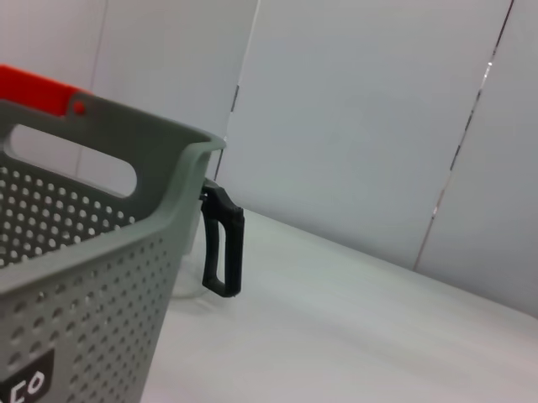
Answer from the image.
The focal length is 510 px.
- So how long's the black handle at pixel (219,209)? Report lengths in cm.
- 11 centimeters, roughly.
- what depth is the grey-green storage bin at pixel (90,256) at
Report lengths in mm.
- Maybe 193 millimeters.
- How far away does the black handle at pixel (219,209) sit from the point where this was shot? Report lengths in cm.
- Maybe 50 centimeters.
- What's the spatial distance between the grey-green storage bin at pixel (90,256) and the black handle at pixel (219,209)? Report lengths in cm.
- It comes to 31 centimeters.
